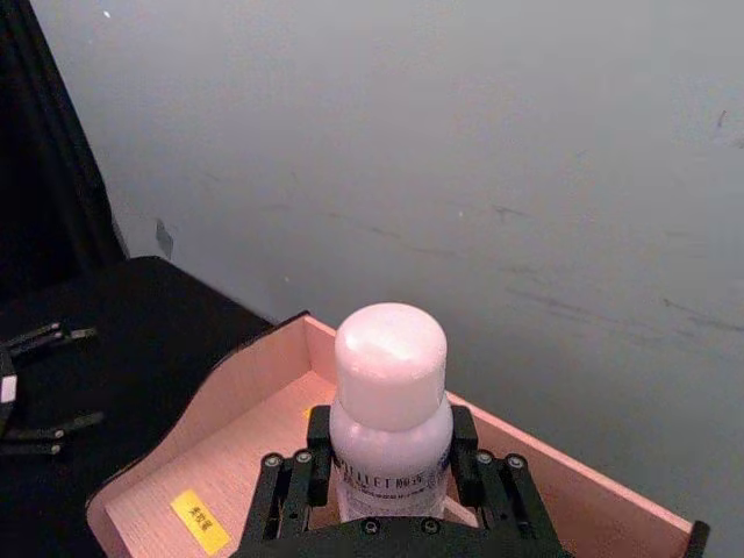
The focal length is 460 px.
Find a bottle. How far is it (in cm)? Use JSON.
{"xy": [391, 413], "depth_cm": 12.9}
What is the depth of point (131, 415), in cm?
47.5
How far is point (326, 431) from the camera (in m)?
0.147
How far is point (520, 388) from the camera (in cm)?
36.6
